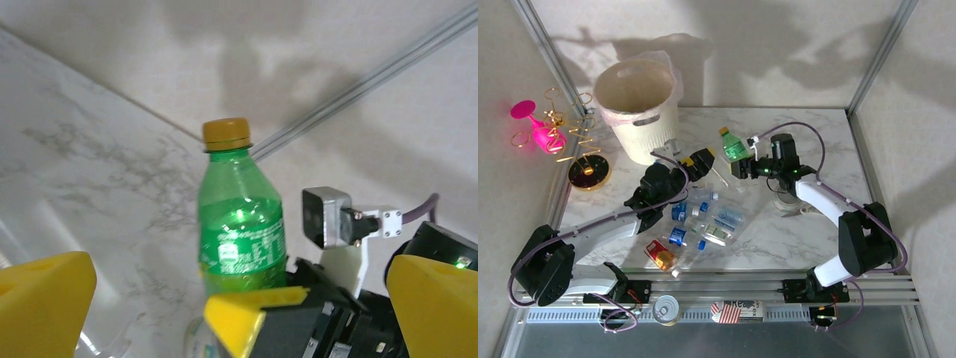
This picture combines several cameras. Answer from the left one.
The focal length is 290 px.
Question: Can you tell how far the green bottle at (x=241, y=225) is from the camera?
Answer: 17.6cm

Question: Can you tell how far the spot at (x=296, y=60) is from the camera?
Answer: 62.3cm

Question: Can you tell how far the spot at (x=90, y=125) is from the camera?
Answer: 44.2cm

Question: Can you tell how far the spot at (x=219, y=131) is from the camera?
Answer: 18.0cm

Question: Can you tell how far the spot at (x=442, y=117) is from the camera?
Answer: 64.5cm

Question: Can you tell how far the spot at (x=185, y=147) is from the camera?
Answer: 65.9cm

